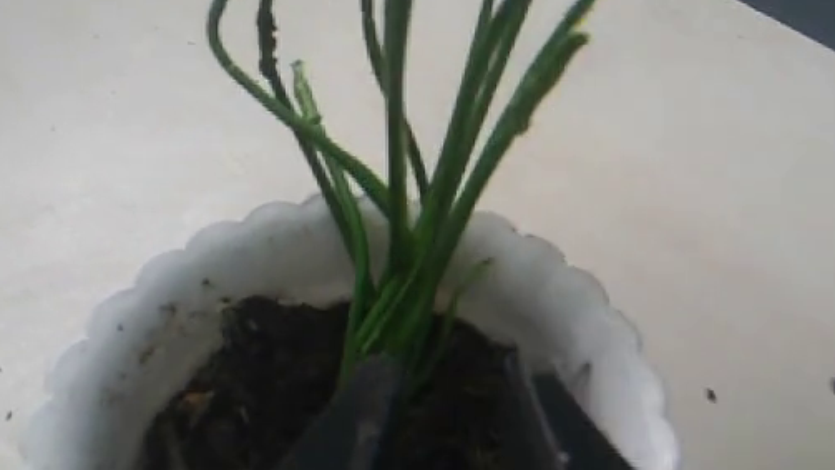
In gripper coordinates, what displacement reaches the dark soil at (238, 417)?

1.8 inches to the left, then 1.3 inches down, then 1.9 inches forward.

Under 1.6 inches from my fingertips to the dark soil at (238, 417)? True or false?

False.

